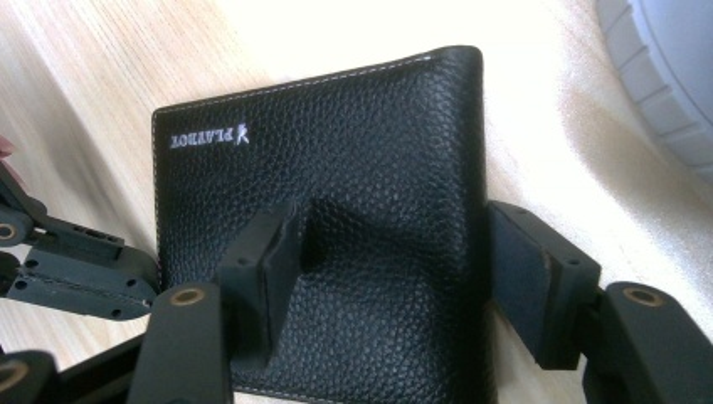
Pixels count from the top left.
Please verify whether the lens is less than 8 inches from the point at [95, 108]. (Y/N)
Y

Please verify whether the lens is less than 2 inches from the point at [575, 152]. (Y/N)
N

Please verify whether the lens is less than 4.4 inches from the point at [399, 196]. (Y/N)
Y

